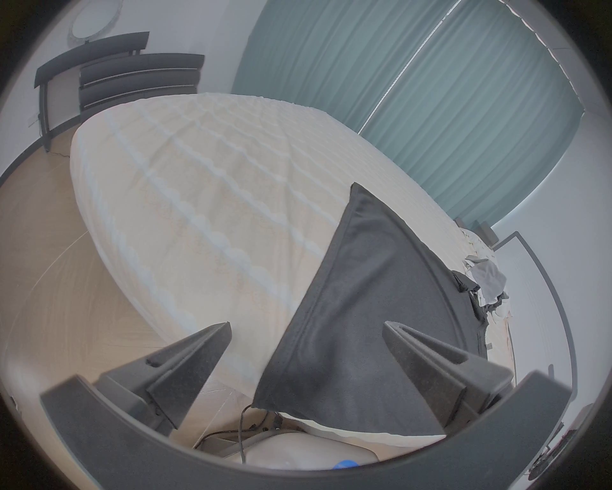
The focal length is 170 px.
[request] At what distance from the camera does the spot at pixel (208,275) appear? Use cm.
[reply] The distance from the camera to the spot at pixel (208,275) is 13.5 cm.
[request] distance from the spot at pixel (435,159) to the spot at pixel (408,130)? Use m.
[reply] From the spot at pixel (435,159) to the spot at pixel (408,130) it is 0.357 m.
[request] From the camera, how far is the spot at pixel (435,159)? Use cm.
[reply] In camera coordinates, the spot at pixel (435,159) has a depth of 116.2 cm.
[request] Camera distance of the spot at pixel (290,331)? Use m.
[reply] The depth of the spot at pixel (290,331) is 0.139 m.
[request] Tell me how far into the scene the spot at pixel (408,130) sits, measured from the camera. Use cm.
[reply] From the lens, the spot at pixel (408,130) is about 113.7 cm away.
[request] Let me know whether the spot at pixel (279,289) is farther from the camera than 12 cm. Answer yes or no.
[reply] Yes.
